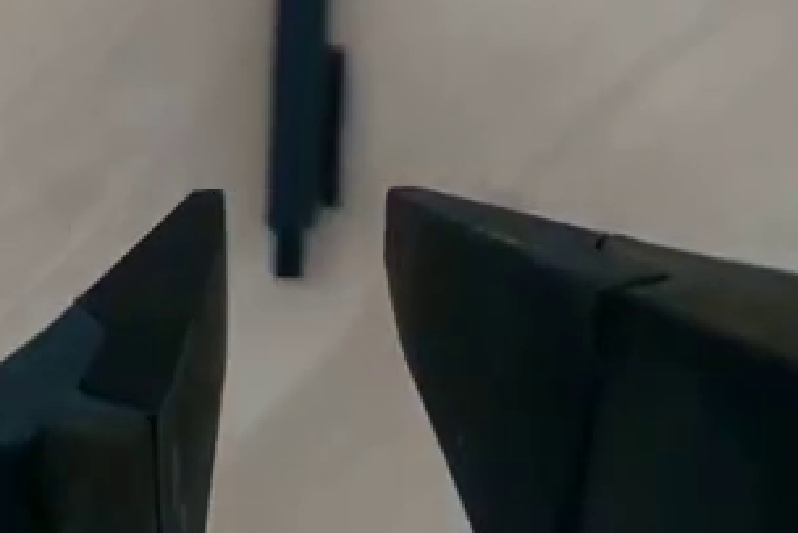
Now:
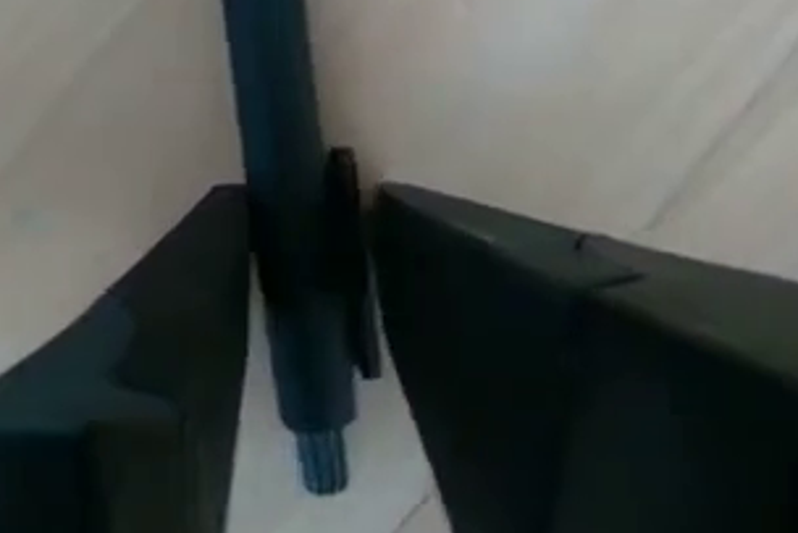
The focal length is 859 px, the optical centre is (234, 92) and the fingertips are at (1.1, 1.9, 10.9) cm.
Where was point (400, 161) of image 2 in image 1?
[388, 70]
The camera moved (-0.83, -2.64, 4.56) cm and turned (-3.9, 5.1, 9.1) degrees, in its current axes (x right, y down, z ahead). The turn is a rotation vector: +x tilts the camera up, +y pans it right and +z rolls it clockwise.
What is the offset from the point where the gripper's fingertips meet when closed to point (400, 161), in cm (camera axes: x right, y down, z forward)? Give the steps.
Same point in image 1: (388, 70)
Lens distortion: small
Without the rotation = (388, 70) rotated by (3.9, -5.1, -9.1) degrees = (301, -6)
Parallax in y = -6 - 161 = -167 px
Pixels from centre = -6 - 92 = -98 px
Depth = (focal length × move down - pixels from centre × move ahead) / parallax = (859 × (-2.64) - (-98) × 4.56) / (-167) = (-2267.76 - (-446.88)) / (-167) = -1820.88 / (-167) = 10.9 cm
Right of the camera = (x - centre x) × depth / focal length = (400 - 234) × 10.9 / 859 = 2.1 cm
Down from the camera = (y - centre y) × depth / focal length = (161 - 92) × 10.9 / 859 = 0.9 cm
Offset = (right, down, depth) - fingertips = (2.1, 0.9, 10.9) - (1.1, 1.9, 10.9) = (1.0, -1.0, 0.0) cm
Between the fingers? yes
